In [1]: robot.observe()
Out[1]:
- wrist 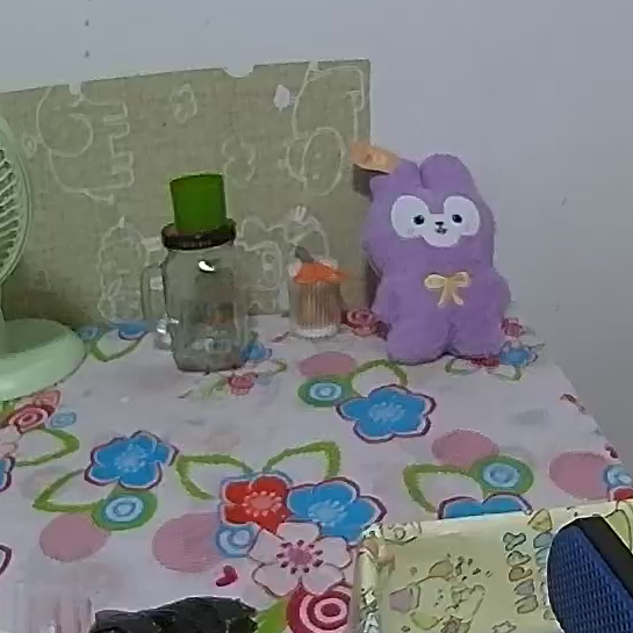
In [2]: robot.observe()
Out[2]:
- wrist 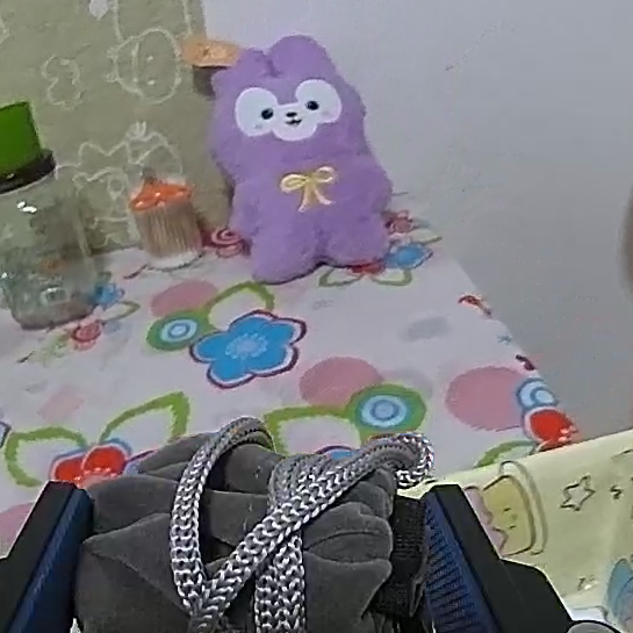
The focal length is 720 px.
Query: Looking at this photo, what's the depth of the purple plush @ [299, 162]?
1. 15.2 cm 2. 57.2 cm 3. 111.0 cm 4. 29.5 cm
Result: 2.
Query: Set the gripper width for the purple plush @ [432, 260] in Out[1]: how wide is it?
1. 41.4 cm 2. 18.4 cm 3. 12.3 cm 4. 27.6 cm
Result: 3.
